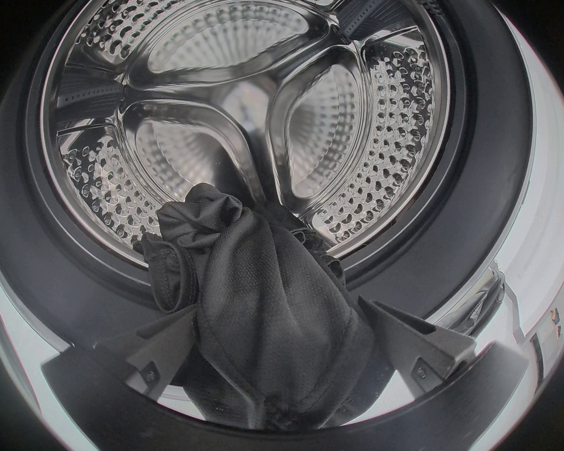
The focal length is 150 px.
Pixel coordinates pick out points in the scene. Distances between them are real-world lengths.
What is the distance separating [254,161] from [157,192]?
203mm

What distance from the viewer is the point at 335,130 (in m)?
0.276

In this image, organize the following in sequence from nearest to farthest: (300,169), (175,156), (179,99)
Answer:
(179,99) → (175,156) → (300,169)

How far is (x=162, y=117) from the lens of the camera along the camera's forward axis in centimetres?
18.1

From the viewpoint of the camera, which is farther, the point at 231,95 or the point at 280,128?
the point at 280,128

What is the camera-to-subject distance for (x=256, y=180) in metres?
0.297

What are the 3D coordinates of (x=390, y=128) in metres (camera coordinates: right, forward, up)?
(0.187, 0.198, 0.165)

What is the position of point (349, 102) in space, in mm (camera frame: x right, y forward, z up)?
(134, 235, 242)

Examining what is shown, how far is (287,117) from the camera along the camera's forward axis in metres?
0.229

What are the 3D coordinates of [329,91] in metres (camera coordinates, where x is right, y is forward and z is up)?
(0.089, 0.221, 0.250)

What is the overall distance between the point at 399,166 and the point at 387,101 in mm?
120

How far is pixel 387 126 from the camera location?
0.667 feet

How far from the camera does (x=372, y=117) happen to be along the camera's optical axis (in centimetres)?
22.7

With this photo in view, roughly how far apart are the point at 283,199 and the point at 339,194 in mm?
121

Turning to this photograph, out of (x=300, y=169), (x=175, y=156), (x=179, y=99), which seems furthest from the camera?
(x=300, y=169)

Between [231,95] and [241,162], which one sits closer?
[231,95]

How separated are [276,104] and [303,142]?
3.69 inches

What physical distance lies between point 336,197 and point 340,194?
11 mm

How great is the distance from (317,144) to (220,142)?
0.189 meters

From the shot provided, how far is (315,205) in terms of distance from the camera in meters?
0.336

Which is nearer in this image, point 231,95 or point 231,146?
point 231,95

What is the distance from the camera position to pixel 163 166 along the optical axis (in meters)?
0.239

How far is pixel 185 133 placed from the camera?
212mm
